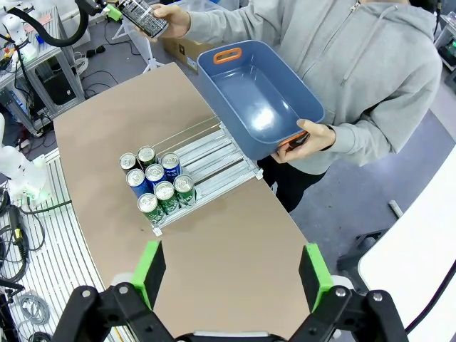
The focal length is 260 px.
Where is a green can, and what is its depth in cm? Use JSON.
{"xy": [165, 194], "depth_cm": 63.5}
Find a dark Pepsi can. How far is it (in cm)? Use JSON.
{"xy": [137, 182], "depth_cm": 64.3}
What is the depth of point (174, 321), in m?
0.624
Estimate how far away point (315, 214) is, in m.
1.723
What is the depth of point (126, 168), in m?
0.679
